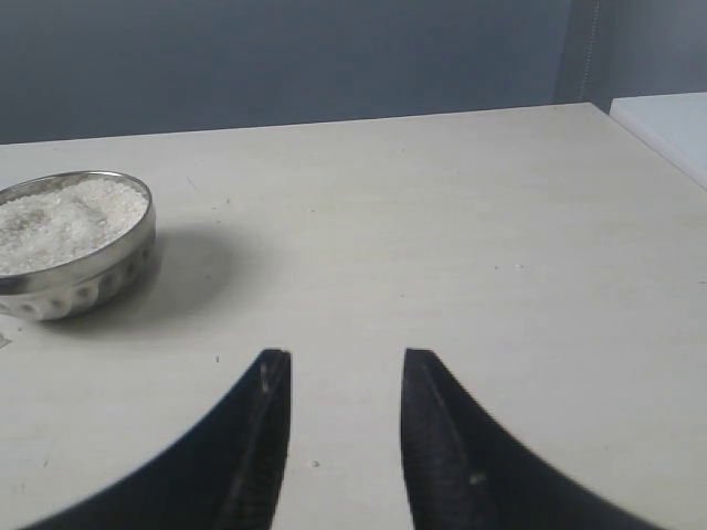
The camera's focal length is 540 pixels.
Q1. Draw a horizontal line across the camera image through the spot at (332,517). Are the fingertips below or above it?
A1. above

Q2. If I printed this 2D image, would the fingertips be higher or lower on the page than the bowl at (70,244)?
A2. lower

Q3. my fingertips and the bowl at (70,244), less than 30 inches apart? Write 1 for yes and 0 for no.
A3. 1

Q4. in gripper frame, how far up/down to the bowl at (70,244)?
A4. down: 2.4 inches

